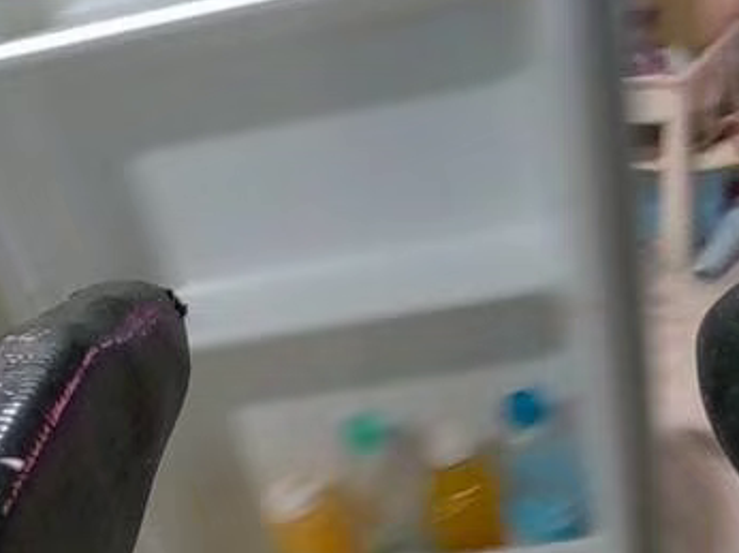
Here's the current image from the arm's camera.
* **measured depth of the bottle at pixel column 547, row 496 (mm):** 628
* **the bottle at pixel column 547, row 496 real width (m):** 0.051
